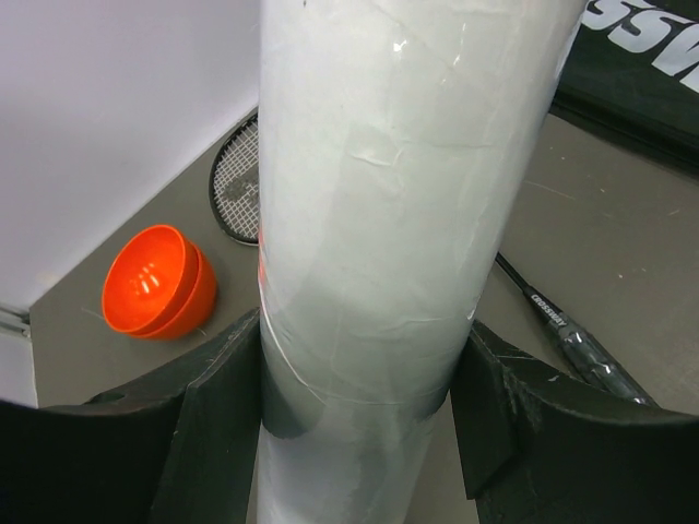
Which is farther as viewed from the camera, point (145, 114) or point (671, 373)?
point (145, 114)

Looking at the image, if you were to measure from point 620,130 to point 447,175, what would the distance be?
0.367m

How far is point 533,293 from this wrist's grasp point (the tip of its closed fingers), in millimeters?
214

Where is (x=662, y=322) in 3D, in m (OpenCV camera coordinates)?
(0.210, 0.041, 0.288)

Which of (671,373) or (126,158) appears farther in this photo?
(126,158)

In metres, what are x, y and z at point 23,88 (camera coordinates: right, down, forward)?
(-0.392, -0.206, 0.499)

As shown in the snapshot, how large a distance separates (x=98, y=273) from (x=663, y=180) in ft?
2.171

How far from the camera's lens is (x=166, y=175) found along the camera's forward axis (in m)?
0.637

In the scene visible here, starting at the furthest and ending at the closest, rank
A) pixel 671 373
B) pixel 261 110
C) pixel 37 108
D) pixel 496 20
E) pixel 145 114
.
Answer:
1. pixel 145 114
2. pixel 37 108
3. pixel 671 373
4. pixel 261 110
5. pixel 496 20

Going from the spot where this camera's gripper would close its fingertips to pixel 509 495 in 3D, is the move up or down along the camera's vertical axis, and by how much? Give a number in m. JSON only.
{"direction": "down", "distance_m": 0.027}

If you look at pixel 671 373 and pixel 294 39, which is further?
pixel 671 373

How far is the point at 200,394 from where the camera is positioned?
8.2 cm

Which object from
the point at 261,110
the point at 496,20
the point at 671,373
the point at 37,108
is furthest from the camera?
the point at 37,108

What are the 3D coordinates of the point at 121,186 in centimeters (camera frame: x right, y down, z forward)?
(-34.4, -11.3, 62.4)

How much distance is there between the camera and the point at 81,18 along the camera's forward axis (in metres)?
0.489

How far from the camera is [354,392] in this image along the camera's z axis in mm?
104

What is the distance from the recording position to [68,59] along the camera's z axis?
1.656 feet

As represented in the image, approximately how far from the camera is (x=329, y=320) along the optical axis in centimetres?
9.6

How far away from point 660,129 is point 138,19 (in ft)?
1.885

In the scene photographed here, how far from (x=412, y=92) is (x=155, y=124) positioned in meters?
0.626

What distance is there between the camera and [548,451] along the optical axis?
66mm

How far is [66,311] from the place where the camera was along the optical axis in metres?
0.587

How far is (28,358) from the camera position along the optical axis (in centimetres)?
58.1

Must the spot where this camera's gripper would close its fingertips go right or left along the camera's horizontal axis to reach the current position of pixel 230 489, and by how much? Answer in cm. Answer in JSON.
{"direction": "left", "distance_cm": 3.1}

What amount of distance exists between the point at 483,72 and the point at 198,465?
88mm

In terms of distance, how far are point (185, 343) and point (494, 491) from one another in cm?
42.9

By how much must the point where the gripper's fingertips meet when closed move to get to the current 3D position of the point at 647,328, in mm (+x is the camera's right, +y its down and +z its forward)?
(200, 26, 141)
